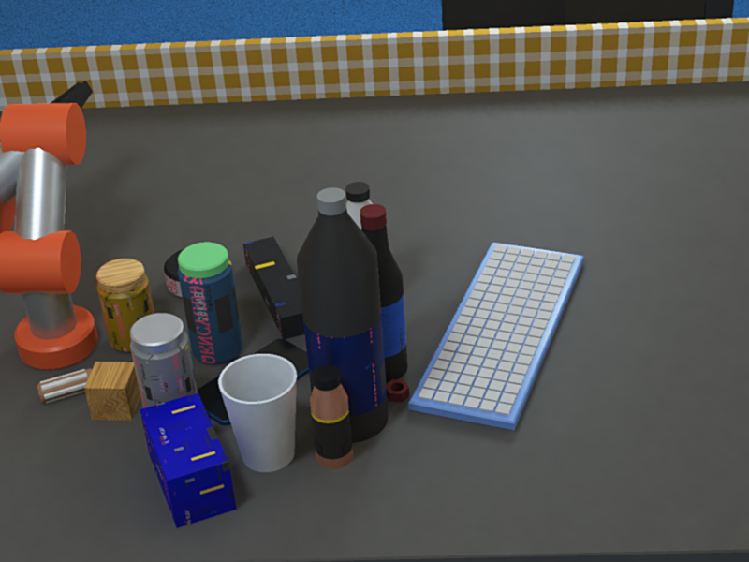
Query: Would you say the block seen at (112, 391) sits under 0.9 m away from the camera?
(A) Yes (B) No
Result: B
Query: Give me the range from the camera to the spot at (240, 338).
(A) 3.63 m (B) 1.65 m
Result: B
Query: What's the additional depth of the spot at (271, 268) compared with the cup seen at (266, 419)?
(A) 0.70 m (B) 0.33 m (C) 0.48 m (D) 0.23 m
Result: B
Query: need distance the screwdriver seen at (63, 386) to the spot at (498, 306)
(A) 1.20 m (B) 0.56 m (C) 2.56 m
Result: B
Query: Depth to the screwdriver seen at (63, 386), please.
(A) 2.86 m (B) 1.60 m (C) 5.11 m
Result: B
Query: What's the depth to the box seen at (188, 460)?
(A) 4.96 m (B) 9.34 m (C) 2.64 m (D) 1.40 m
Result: D
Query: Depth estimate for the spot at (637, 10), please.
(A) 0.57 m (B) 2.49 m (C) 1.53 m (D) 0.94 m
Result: B
